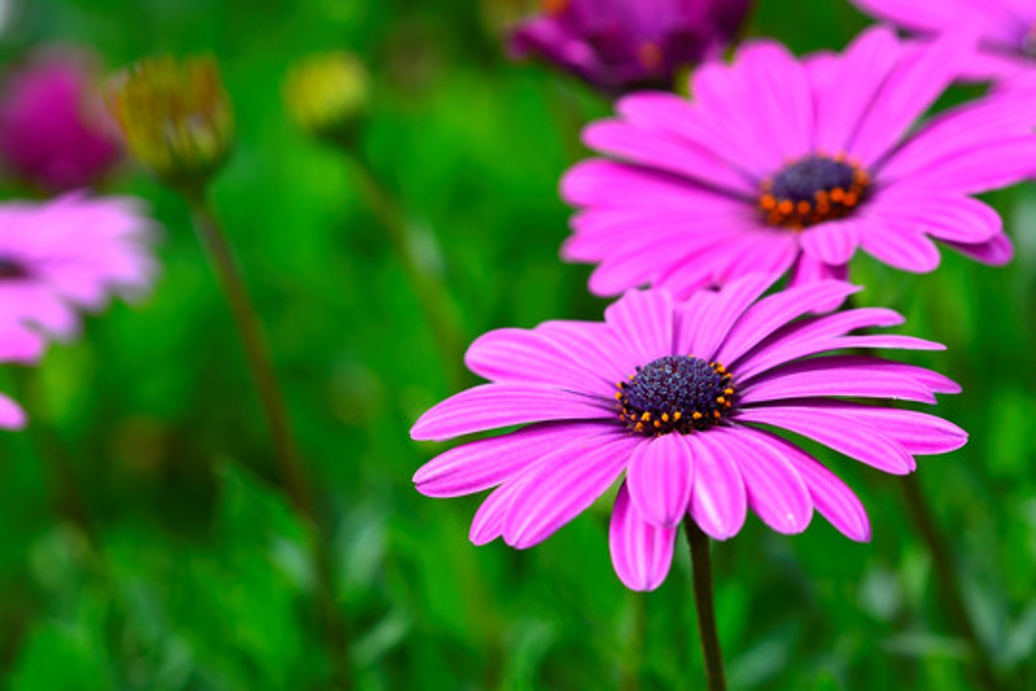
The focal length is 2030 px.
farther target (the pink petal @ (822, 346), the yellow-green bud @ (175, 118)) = the yellow-green bud
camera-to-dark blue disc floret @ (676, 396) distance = 0.24 m
